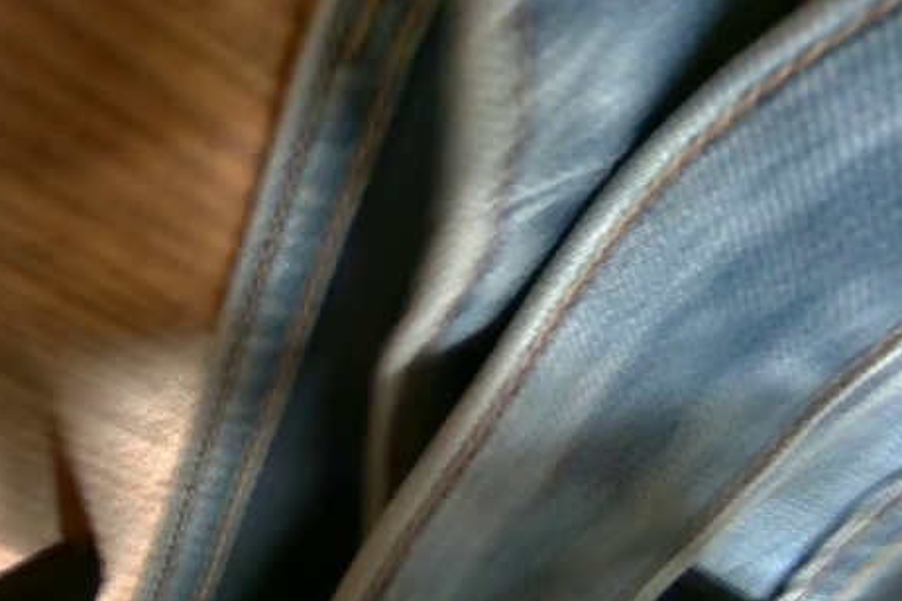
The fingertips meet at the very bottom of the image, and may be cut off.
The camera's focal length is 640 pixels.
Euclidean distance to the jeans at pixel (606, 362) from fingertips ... 49 mm
